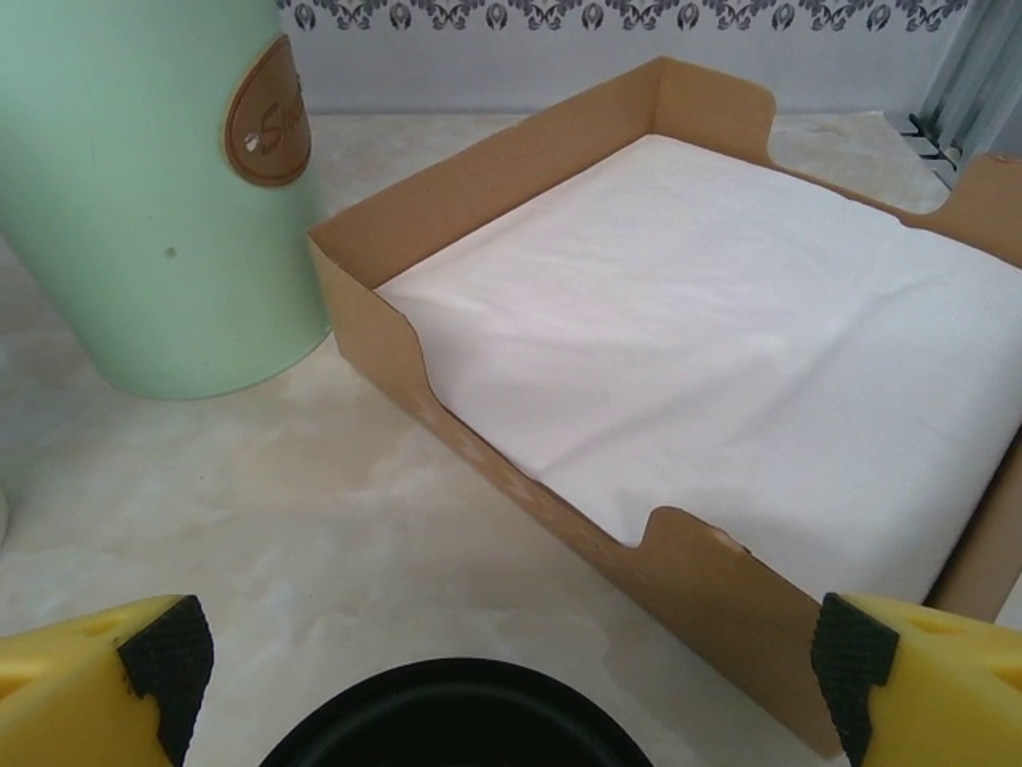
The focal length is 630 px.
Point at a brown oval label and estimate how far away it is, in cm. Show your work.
Position in the image: (267, 115)
Endpoints: (250, 69), (276, 186)
Size in pixels = √((276 - 250)² + (186 - 69)²) = 120 px
Real size ≈ 3.4 cm
Depth = focal length · real size / size in pixels = 630 · 3.4 / 120 = 17.9 cm
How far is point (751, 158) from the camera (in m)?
0.30
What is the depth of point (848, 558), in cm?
16.5
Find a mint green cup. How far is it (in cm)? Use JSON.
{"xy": [144, 208], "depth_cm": 17.7}
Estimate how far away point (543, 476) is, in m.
0.19
